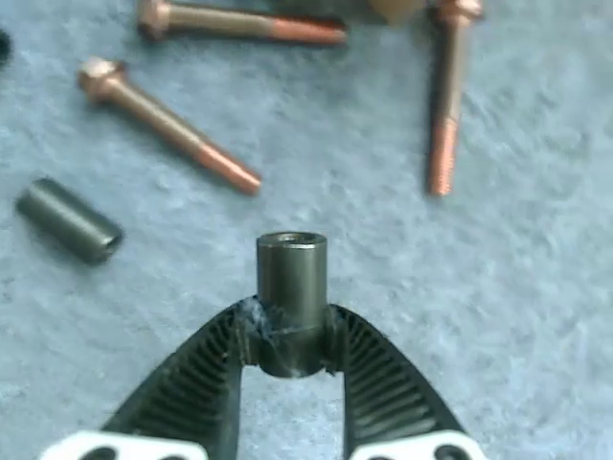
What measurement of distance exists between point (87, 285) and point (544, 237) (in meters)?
0.188

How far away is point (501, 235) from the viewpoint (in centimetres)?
18.0

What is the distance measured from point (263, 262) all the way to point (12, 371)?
0.145 meters

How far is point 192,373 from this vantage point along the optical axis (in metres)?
0.091

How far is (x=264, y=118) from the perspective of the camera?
168 mm

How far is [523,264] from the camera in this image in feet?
0.599

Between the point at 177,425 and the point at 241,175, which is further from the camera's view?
the point at 241,175

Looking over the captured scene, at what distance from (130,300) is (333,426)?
101 millimetres

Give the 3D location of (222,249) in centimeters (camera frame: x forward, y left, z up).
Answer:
(17.4, 3.8, -0.8)

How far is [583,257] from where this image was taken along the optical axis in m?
0.184

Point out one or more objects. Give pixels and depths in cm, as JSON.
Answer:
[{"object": "loose sleeve", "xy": [70, 220], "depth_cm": 15.9}, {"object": "dark sleeve", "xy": [292, 271], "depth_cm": 9.7}]

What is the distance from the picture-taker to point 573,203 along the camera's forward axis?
0.180 meters

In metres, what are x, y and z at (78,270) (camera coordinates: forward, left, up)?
(0.173, 0.095, -0.016)

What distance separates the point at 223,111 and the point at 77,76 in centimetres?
5.0

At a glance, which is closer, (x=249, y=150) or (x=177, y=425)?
(x=177, y=425)

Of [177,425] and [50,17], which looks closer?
[177,425]

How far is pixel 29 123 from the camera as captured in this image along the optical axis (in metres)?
0.164

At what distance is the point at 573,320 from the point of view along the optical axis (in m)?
0.188
